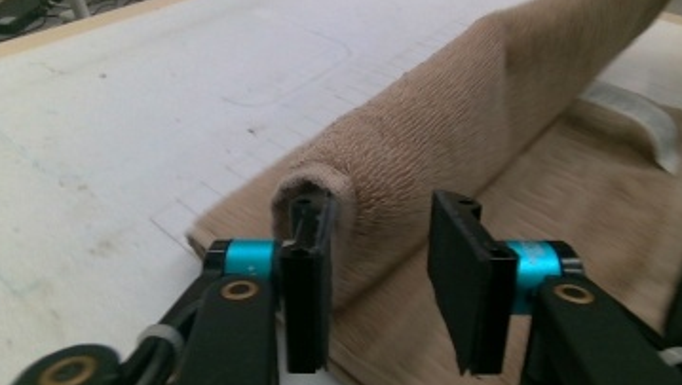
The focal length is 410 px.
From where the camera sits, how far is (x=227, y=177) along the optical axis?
0.266 m

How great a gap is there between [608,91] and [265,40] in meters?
0.307

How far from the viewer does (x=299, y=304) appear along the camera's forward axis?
0.077 meters

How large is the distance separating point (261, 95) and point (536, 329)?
0.991 ft

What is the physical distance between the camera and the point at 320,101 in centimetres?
33.5

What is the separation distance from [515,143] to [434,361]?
5.82 inches

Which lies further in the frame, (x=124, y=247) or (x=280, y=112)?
(x=280, y=112)

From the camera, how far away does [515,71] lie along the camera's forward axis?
9.12 inches

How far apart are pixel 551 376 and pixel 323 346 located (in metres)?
0.041

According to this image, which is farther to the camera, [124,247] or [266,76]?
[266,76]

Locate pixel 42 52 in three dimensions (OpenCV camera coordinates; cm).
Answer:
(-27.2, -12.8, 37.7)

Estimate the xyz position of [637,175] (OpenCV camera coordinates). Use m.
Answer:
(0.200, -0.012, 0.276)

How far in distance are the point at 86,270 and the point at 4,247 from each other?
50 millimetres

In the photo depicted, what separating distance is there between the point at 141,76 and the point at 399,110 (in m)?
0.265

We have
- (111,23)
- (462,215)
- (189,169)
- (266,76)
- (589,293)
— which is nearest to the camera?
(589,293)

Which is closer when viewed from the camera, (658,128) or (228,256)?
(228,256)

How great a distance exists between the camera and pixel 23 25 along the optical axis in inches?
71.47

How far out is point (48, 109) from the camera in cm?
31.3

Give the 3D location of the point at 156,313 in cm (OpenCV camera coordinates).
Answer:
(-8.8, 5.8, 19.4)

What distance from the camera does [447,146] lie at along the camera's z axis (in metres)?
0.195

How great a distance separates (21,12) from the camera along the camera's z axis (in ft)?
6.054

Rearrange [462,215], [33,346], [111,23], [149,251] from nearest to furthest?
[462,215] → [33,346] → [149,251] → [111,23]

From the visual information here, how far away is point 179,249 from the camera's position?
22.2 cm
